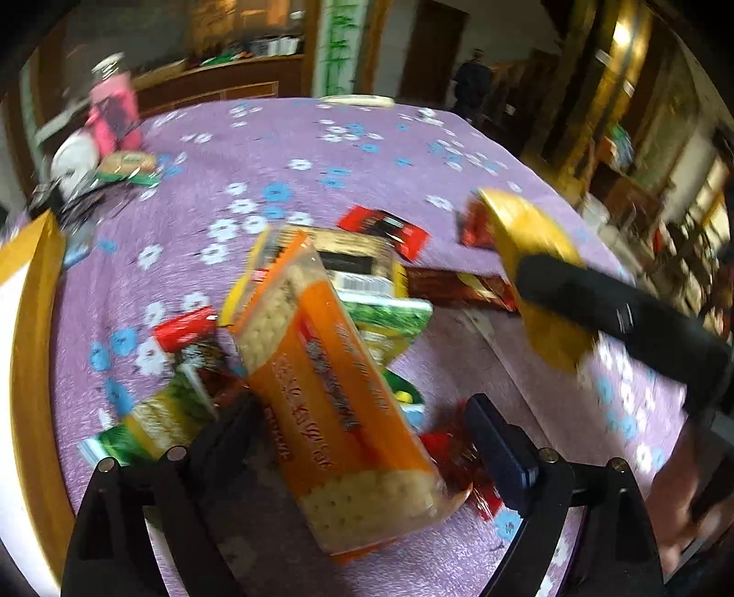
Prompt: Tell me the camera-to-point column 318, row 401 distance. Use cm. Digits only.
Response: 9.3

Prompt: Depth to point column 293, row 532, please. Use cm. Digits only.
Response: 9.2

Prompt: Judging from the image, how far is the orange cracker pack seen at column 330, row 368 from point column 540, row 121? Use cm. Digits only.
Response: 234.2

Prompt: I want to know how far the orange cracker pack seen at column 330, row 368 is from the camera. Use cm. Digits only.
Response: 9.3

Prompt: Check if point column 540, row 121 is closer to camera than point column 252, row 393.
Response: No.

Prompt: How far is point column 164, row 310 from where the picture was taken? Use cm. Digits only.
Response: 14.2

